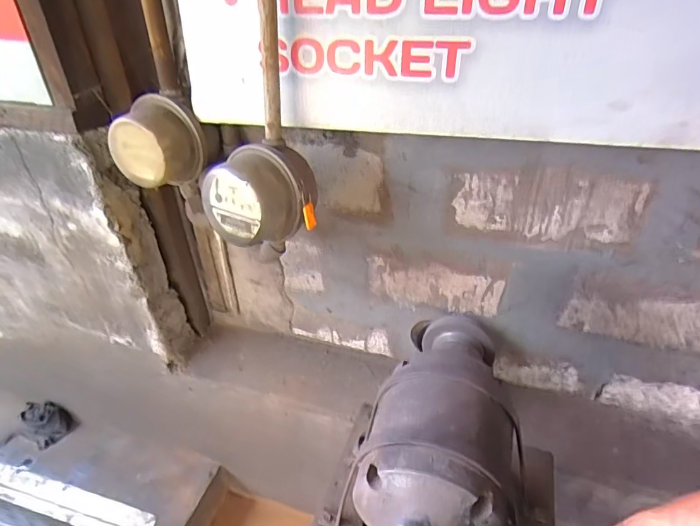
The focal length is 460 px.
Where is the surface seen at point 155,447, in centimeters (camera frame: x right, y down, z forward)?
(-59.5, 56.4, 139.6)

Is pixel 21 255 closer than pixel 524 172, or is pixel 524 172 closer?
pixel 524 172

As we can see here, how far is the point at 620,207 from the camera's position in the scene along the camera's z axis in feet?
2.63

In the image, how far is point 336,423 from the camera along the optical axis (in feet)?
3.56

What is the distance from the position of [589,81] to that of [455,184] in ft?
0.95

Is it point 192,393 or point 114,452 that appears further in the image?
point 114,452

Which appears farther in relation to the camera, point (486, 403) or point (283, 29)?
point (283, 29)

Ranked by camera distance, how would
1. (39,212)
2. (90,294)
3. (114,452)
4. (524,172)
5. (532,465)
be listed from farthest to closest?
(114,452) > (90,294) > (39,212) > (524,172) > (532,465)

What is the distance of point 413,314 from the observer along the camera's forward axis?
1.07 meters

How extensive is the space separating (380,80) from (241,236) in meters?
0.34

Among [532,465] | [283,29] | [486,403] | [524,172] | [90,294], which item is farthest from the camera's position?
[90,294]

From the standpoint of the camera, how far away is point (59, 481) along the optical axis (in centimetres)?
135.4

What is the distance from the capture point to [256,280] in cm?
114.3

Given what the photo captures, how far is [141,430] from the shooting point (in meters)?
1.39

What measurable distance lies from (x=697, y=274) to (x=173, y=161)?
984 millimetres

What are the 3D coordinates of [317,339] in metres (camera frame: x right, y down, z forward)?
(-0.087, 0.205, 1.218)

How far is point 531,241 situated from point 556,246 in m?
0.05

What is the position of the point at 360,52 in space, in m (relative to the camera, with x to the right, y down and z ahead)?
(0.017, -0.335, 0.726)

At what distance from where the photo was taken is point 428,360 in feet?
1.83

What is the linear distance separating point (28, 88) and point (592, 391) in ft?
4.36

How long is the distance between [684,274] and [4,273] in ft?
5.02

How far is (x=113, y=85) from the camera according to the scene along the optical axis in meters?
0.89

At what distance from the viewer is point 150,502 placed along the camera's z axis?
1.28 m
